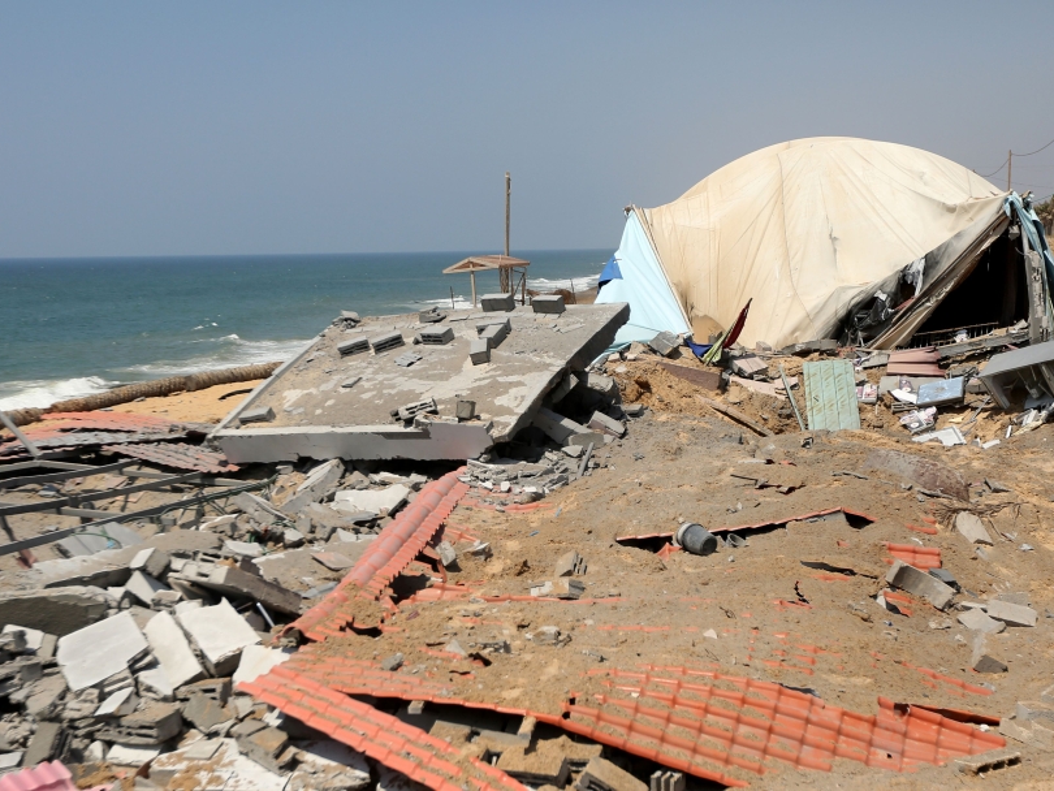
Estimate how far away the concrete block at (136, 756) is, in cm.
420.7
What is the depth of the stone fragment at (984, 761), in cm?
383.3
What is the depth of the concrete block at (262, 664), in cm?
478.9
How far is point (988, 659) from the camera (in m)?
4.930
